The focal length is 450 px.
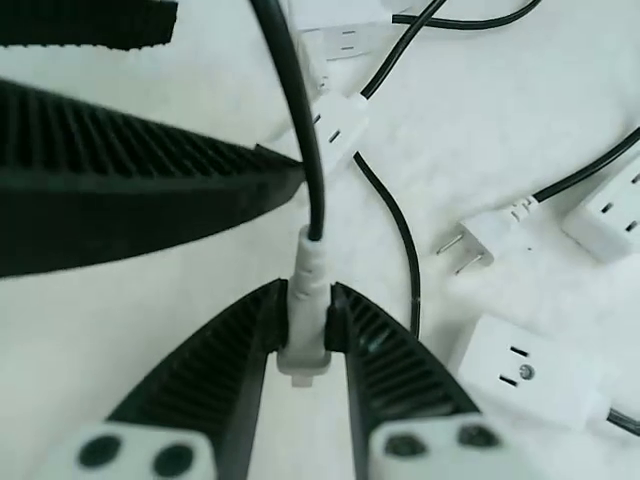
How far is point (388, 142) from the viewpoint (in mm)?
235

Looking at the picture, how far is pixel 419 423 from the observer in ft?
0.258

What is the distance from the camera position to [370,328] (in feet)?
0.364

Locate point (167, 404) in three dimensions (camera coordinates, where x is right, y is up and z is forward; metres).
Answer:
(-0.031, -0.031, 0.085)

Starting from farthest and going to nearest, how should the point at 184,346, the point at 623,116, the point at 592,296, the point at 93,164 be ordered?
1. the point at 623,116
2. the point at 592,296
3. the point at 184,346
4. the point at 93,164

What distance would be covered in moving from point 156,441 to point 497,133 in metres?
0.217

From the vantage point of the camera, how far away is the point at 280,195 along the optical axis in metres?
0.100

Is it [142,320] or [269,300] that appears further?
[142,320]

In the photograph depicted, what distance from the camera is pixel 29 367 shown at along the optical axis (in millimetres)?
193

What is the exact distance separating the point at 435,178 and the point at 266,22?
6.61 inches

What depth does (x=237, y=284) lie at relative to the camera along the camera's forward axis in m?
0.205

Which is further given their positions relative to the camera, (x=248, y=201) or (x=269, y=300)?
(x=269, y=300)

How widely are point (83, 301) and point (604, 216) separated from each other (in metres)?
0.230

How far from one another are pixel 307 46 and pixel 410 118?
65 millimetres

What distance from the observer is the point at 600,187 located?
0.196m

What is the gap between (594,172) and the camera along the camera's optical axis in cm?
21.9

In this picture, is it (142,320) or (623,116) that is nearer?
(142,320)

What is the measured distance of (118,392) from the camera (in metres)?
0.188

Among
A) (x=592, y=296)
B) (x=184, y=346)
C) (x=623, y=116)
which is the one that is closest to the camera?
(x=184, y=346)

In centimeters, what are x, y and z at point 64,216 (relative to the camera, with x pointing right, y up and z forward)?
(-3.9, 0.4, 6.7)

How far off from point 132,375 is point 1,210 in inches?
5.83

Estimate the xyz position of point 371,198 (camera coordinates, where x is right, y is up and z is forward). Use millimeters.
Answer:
(20, 21, 221)
